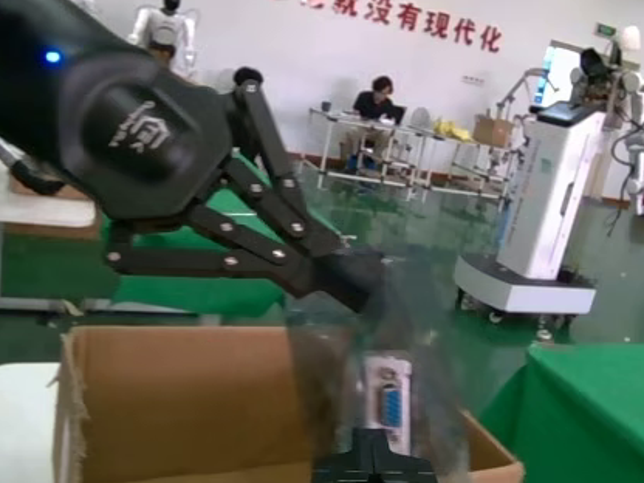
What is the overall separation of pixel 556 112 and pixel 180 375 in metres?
2.97

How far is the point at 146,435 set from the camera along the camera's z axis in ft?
1.89

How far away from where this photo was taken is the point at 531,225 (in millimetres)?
3162

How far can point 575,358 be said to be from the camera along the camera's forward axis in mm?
1148

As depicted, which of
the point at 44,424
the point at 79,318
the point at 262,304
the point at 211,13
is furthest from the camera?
the point at 211,13

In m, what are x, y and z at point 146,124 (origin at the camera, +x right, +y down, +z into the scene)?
(-0.079, -0.053, 0.274)

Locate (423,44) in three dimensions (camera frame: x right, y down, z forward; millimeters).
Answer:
(1048, -2040, 6178)

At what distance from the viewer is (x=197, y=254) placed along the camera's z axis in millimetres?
279

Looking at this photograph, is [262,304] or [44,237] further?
[44,237]

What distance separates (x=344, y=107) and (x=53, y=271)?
13.097 ft

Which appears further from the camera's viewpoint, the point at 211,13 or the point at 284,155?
the point at 211,13

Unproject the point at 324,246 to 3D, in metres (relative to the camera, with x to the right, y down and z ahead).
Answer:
(0.001, 0.002, 0.287)

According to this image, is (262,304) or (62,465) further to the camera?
(262,304)

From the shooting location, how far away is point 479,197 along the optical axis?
20.348 ft

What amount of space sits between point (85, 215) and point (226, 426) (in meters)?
0.90

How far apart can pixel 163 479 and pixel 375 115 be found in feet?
18.37

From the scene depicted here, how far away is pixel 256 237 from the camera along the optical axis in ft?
0.93

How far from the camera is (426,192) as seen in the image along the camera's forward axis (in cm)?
609.1

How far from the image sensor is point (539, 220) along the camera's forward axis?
3.12 m

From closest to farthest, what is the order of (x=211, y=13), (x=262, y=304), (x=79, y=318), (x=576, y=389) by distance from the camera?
(x=576, y=389)
(x=262, y=304)
(x=79, y=318)
(x=211, y=13)

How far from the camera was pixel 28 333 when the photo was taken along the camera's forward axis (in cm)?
218.7

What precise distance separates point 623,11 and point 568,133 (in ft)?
15.47

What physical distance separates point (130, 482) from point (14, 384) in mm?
234
